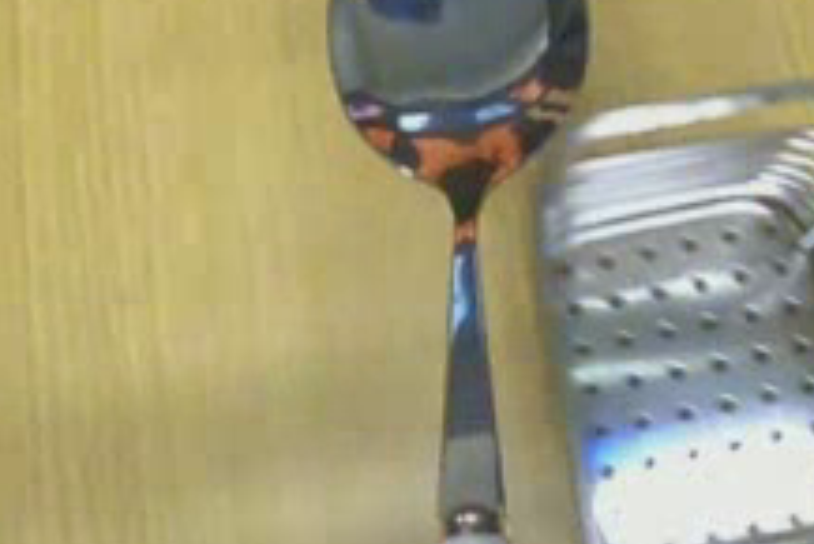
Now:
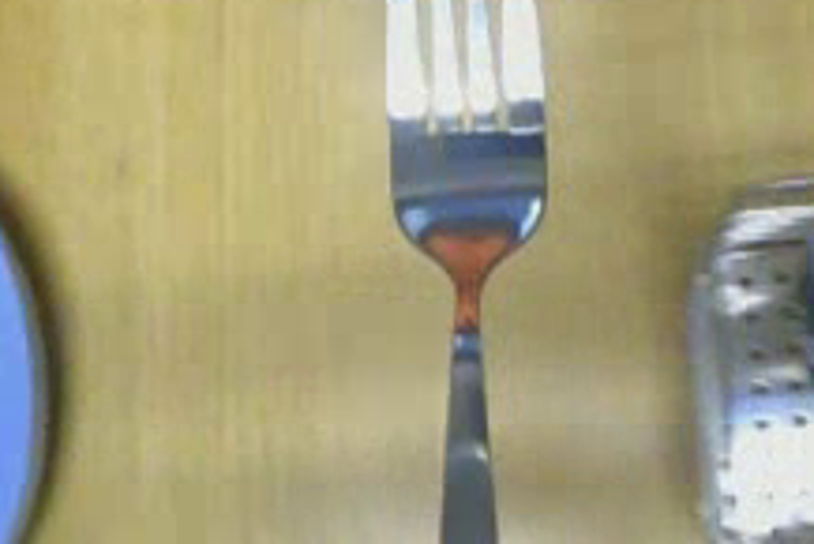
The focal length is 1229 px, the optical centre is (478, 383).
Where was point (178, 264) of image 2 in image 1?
out of view
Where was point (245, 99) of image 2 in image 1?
[47, 113]
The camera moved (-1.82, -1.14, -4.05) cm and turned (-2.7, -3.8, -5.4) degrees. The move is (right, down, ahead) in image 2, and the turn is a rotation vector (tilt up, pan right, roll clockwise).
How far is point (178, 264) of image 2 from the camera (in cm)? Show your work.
Match in image 1: out of view, so can't triangulate
Estimated depth ~ 36.5 cm
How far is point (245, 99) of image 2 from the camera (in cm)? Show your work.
Match in image 1: (47, 113)
Lens distortion: too large to triangulate
Estimated depth ~ 36.6 cm
